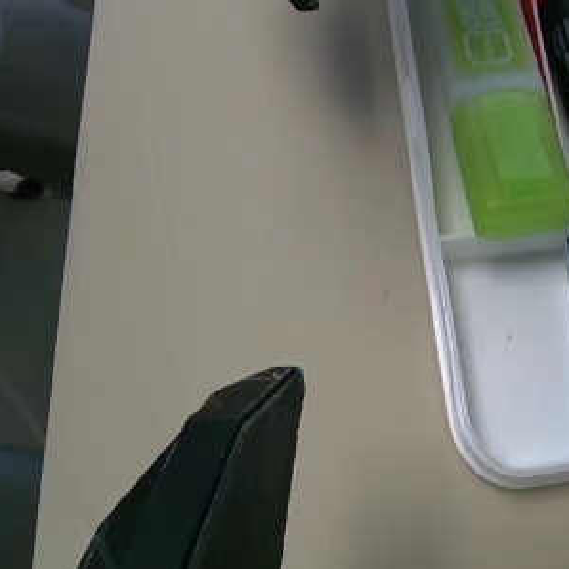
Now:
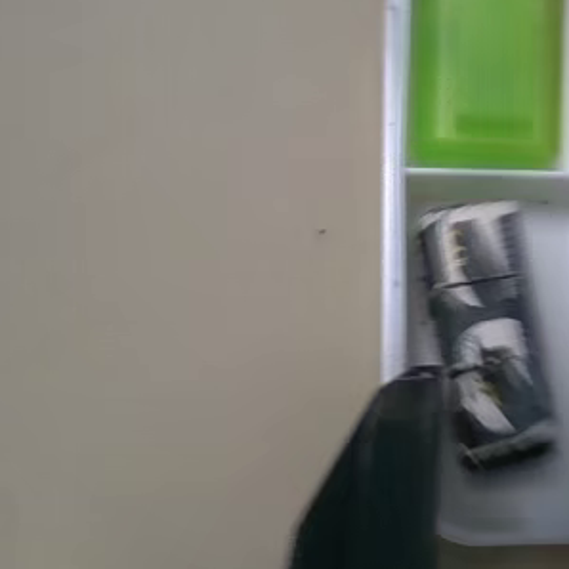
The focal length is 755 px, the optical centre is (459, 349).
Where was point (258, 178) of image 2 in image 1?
[338, 267]
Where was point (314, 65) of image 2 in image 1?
[365, 191]
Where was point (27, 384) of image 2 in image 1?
hidden
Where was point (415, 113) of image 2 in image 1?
[438, 207]
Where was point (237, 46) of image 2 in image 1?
[313, 186]
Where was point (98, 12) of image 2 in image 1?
[221, 179]
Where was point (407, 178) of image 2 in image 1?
[439, 249]
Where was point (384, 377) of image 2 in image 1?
[444, 384]
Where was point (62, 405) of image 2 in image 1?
hidden
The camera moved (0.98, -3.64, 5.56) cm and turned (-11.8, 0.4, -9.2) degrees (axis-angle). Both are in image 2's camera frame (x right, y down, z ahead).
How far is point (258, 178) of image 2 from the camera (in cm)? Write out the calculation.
Match in image 1: (338, 267)
Lens distortion: small
Corrected for the turn = (338, 267) rotated by (11.8, -0.4, 9.2) degrees = (355, 84)
Disparity in x = 355 - 258 = 97 px
Pixels from centre = 355 - 459 = -104 px
Depth = (focal length * move right - pixels from centre * move ahead) / disparity = (755 * 0.98 - (-104) * 5.56) / 97 = (739.9 - (-578.24)) / 97 = 1318.14 / 97 = 13.6 cm
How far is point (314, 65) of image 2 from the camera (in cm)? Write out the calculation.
Match in image 1: (365, 191)
Lens distortion: small
Corrected for the turn = (365, 191) rotated by (11.8, -0.4, 9.2) degrees = (394, 4)
Disparity in x = 394 - 314 = 80 px
Pixels from centre = 394 - 459 = -65 px
Depth = (focal length * move right - pixels from centre * move ahead) / disparity = (755 * 0.98 - (-65) * 5.56) / 80 = (739.9 - (-361.4)) / 80 = 1101.3 / 80 = 13.8 cm
